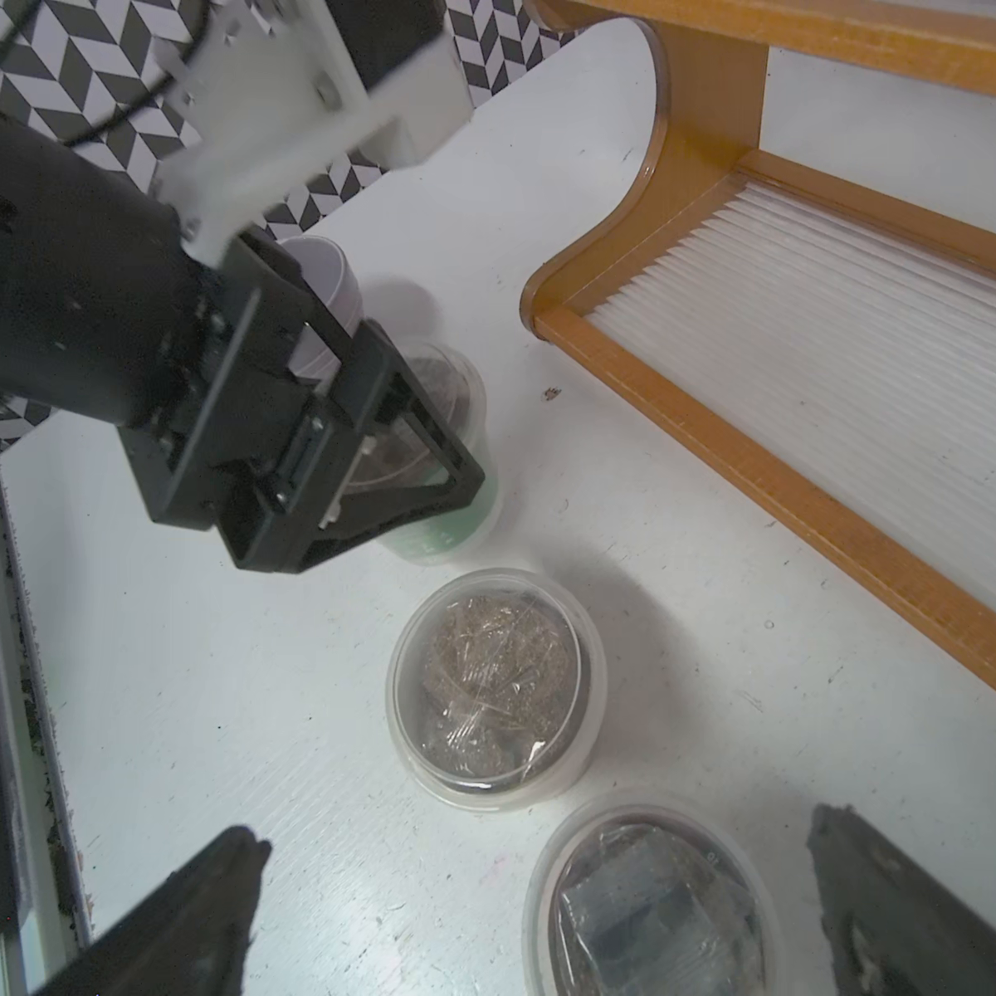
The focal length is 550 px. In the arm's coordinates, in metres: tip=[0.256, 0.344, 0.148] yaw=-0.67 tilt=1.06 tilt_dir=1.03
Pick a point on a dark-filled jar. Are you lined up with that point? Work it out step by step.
Dark-filled jar: pixel (650, 905)
Spot straight below the gripper: (571, 872)
Error right in the image: about 0.021 m
Error up in the image: about -0.007 m
Image right, in the arm's axes = (cos(yaw), sin(yaw)) = (cos(-0.67), sin(-0.67)) = (0.784, -0.621)
Image up, in the arm's axes = (-sin(yaw), cos(yaw)) = (0.621, 0.784)
Move = error right * image right + error up * image up = 0.021 * (0.784, -0.621) + (-0.007) * (0.621, 0.784) = (0.012, -0.019) m
Target = tip + move = (0.256, 0.344) + (0.012, -0.019) = (0.268, 0.325) m
Distance to move = sqrt(0.012^2 + (-0.019)^2) = 0.022 m
Lined up (within 0.02 m)? 0.022 >= 0.02, so no
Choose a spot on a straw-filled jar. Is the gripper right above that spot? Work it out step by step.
Straw-filled jar: pixel (495, 688)
Spot straight below the gripper: (571, 872)
Error right in the image: about -0.023 m
Error up in the image: about 0.051 m
Image right, in the arm's axes = (cos(yaw), sin(yaw)) = (cos(-0.67), sin(-0.67)) = (0.784, -0.621)
Image up, in the arm's axes = (-sin(yaw), cos(yaw)) = (0.621, 0.784)
Move = error right * image right + error up * image up = -0.023 * (0.784, -0.621) + 0.051 * (0.621, 0.784) = (0.014, 0.054) m
Target = tip + move = (0.256, 0.344) + (0.014, 0.054) = (0.270, 0.398) m
Distance to move = sqrt(0.014^2 + 0.054^2) = 0.056 m
Lined up (within 0.02 m)? 0.056 >= 0.02, so no
